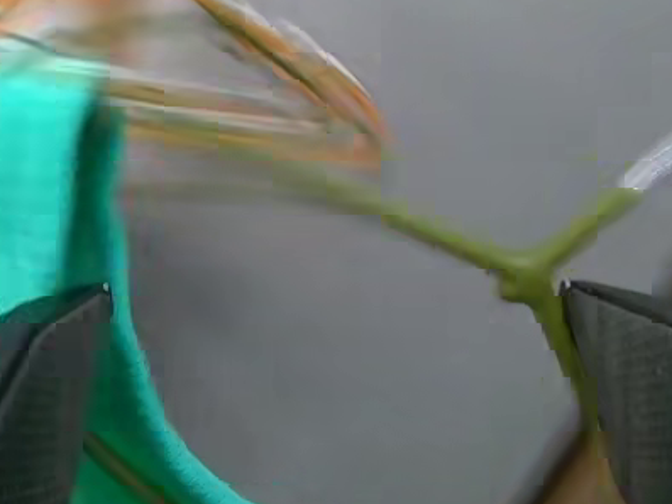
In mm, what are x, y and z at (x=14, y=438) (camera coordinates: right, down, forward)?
(-33, 20, 67)

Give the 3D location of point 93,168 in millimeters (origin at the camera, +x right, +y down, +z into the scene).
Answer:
(-37, -13, 99)

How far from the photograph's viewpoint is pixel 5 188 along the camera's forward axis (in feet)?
0.309

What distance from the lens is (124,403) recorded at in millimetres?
102

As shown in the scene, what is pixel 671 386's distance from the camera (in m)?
0.083

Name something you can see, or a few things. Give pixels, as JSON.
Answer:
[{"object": "wire hanger", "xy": [527, 269]}]

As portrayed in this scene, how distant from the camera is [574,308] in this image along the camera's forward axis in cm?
10.5

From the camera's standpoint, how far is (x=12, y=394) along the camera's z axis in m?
0.067

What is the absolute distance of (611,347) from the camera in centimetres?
9.4

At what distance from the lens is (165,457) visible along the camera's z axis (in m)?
0.107

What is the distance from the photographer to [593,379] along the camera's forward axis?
0.317 feet
